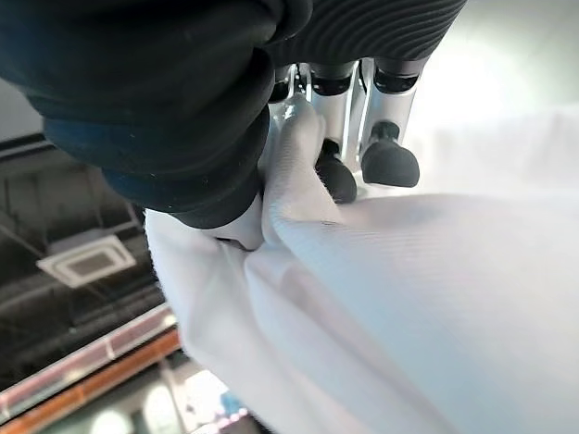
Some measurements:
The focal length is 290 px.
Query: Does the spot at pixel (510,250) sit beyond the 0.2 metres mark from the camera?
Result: nope
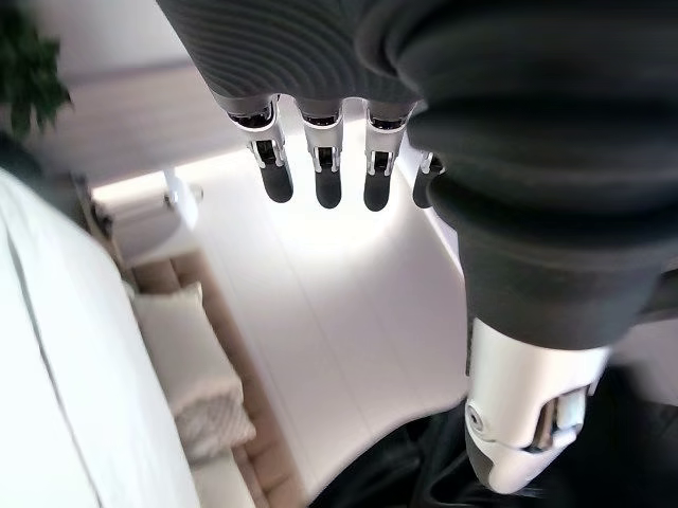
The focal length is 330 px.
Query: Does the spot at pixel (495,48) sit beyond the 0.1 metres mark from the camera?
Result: nope
